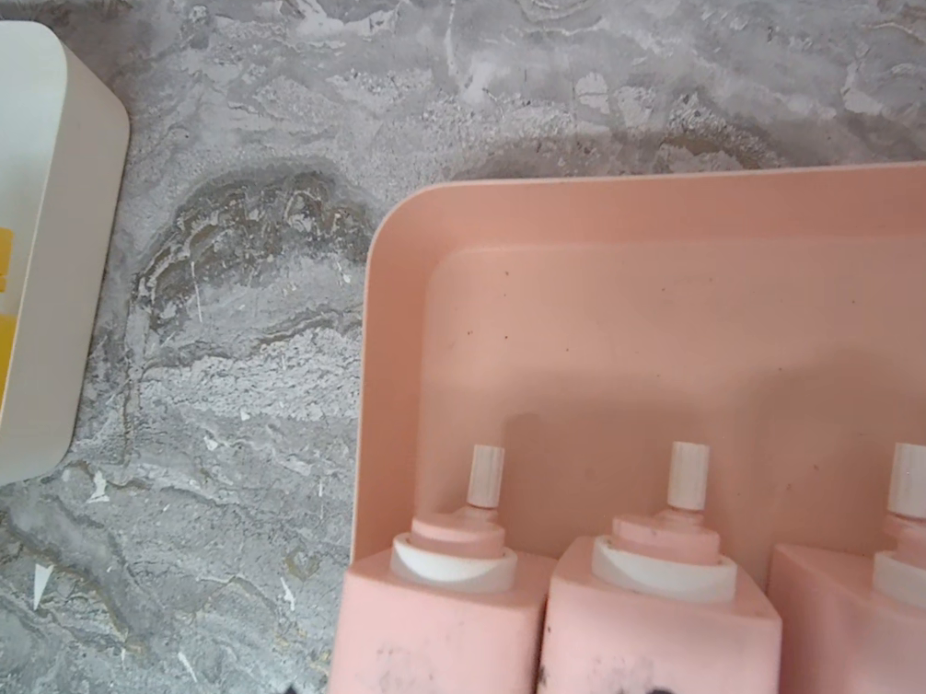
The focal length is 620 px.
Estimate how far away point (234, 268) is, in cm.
26.9
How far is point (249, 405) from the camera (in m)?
0.26
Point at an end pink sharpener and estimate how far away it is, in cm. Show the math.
Position in the image: (439, 611)
Edge pixels: (334, 644), (535, 669)
Span in pixels = √((535 - 334)² + (669 - 644)²) = 203 px
Real span ≈ 5.1 cm
Distance from the camera = focal length · real span / span in pixels = 620 · 5.1 / 203 = 15.6 cm
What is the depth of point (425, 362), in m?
0.24
